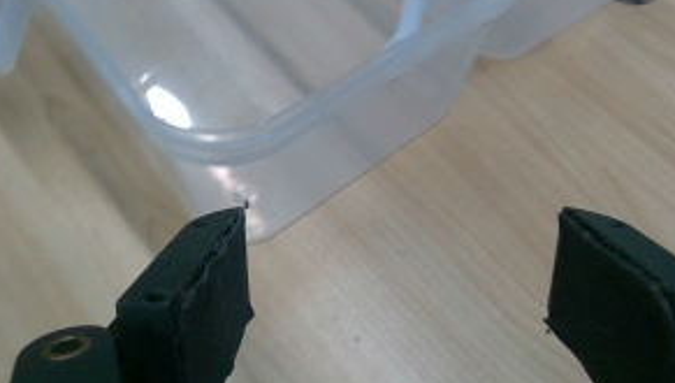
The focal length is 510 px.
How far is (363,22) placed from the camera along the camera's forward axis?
0.335 meters

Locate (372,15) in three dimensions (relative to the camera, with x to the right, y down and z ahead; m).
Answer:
(0.024, -0.117, 0.339)

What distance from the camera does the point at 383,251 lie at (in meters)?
0.261

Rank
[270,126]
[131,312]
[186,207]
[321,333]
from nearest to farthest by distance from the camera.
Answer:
[131,312] → [270,126] → [321,333] → [186,207]

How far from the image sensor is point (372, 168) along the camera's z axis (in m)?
0.285

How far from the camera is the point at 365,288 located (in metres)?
0.251

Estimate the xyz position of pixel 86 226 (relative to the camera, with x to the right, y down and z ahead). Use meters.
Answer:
(-0.124, 0.017, 0.254)

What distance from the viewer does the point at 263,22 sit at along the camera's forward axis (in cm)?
32.7

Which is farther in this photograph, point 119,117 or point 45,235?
point 119,117

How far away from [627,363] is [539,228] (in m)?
0.211

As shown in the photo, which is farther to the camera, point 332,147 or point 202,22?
point 202,22

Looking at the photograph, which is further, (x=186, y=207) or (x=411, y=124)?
(x=411, y=124)

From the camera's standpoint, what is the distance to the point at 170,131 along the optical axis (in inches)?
6.72

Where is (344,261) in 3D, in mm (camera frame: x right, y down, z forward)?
(4, 36, 257)

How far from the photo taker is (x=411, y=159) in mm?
289

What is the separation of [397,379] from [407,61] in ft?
0.466

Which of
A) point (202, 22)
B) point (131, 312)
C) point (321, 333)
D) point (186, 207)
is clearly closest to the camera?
point (131, 312)

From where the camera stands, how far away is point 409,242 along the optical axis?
10.40 inches

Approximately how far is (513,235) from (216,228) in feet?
0.706

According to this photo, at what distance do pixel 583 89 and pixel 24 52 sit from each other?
1.130 ft

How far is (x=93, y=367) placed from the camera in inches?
2.50

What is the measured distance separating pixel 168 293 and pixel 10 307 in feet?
0.683

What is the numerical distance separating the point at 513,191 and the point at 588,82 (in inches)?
4.22
